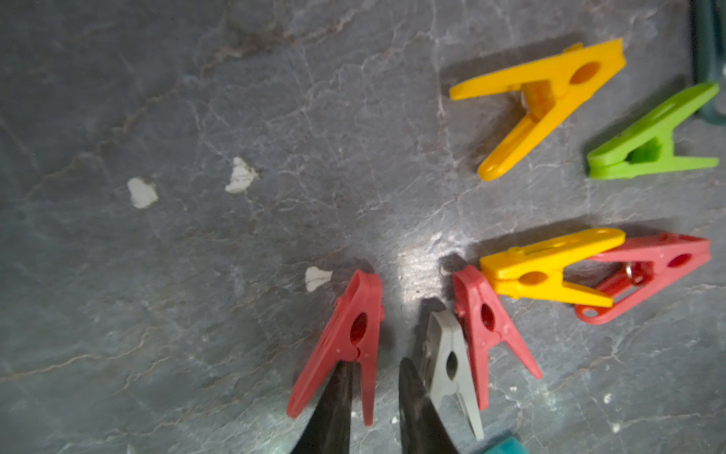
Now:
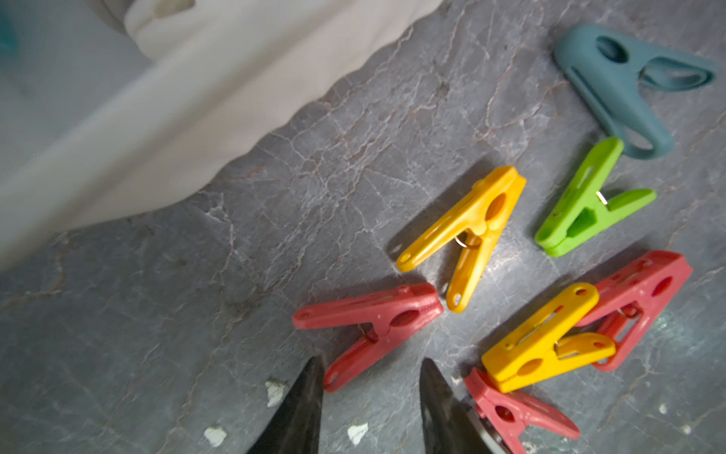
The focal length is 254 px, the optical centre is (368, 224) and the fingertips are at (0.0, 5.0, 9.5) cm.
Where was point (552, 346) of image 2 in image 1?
[562, 268]
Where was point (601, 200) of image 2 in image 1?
[671, 139]
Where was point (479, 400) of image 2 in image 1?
[471, 289]
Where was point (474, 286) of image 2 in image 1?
[514, 162]
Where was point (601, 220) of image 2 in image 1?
[663, 160]
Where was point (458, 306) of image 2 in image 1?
[489, 174]
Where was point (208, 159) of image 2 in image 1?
out of view
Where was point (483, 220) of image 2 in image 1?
[567, 81]
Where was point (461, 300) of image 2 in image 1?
[495, 170]
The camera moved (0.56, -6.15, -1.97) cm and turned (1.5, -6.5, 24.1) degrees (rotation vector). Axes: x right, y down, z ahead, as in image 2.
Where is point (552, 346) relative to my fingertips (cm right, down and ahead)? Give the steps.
Match in image 1: (562, 268)
Lens distortion: small
Corrected for the turn = (562, 268) rotated by (-1.5, 6.5, -24.1) degrees = (614, 181)
Parallax in y = 181 - 346 = -165 px
Pixels from centre = 181 - 224 = -43 px
Depth = (focal length · move down - pixels from centre · move ahead) / parallax = (254 · (-6.15) - (-43) · (-1.97)) / (-165) = (-1562.1 - 84.71) / (-165) = -1646.81 / (-165) = 10.0 cm
Right of the camera ≈ 7.2 cm
Down from the camera ≈ 4.5 cm
From the fingertips = (right, down, depth) - fingertips = (7.2, 4.5, 10.0) - (0.0, 5.0, 9.5) = (7.2, -0.5, 0.5) cm
Between the fingers? no
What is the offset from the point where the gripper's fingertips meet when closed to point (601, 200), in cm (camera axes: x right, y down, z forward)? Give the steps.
Match in image 1: (671, 139)
Lens distortion: small
Corrected for the turn = (671, 139) rotated by (-1.5, 6.5, -24.1) degrees = (672, -3)
Parallax in y = -3 - 200 = -203 px
Pixels from centre = -3 - 224 = -227 px
Depth = (focal length · move down - pixels from centre · move ahead) / parallax = (254 · (-6.15) - (-227) · (-1.97)) / (-203) = (-1562.1 - 447.19) / (-203) = -2009.29 / (-203) = 9.9 cm
Right of the camera = (x - centre x) · depth / focal length = (601 - 368) · 9.9 / 254 = 9.1 cm
Down from the camera = (y - centre y) · depth / focal length = (200 - 224) · 9.9 / 254 = -0.9 cm
From the fingertips = (right, down, depth) - fingertips = (9.1, -0.9, 9.9) - (0.0, 5.0, 9.5) = (9.1, -5.9, 0.4) cm
Between the fingers? no
